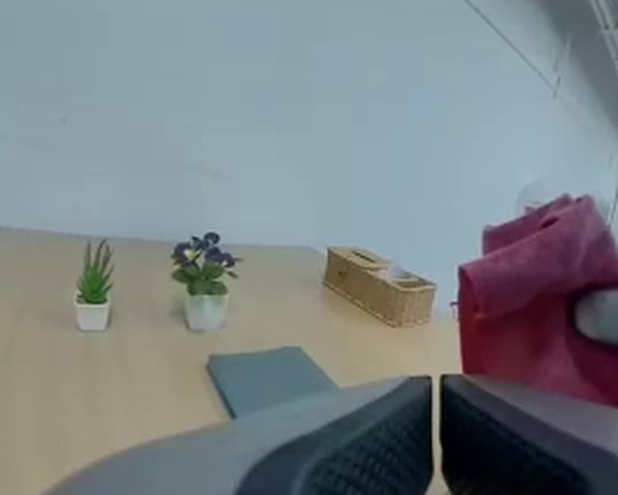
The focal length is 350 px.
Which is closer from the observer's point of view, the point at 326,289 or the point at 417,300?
the point at 417,300

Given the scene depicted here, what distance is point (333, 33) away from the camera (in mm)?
1239

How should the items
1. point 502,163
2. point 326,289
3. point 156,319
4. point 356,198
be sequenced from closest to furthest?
point 156,319
point 326,289
point 356,198
point 502,163

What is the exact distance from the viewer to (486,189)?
1961mm

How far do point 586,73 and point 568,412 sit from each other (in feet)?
12.61

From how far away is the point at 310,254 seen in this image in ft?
4.30

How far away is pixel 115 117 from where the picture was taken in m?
1.00

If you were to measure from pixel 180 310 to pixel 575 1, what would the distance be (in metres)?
3.68

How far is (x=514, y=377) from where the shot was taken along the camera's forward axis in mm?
144

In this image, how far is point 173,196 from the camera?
1156 millimetres

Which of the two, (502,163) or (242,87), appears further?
(502,163)

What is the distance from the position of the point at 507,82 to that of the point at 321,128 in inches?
56.45

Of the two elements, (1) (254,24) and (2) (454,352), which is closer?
(2) (454,352)

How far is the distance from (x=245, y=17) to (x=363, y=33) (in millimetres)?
512

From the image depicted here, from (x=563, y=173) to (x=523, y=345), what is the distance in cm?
318.1

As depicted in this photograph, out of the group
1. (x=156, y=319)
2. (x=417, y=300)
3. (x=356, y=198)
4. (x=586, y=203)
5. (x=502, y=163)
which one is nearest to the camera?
(x=586, y=203)

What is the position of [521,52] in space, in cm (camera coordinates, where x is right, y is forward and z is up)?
(138.9, 183.1, 135.6)

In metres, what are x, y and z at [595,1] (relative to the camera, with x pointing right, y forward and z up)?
(2.012, 1.581, 1.860)

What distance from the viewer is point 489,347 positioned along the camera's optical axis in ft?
0.50

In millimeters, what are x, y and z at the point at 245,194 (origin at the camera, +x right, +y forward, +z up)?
(-230, 1273, 186)

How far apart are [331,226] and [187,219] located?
0.57 meters

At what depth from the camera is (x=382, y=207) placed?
1597 millimetres

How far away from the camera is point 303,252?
1339mm
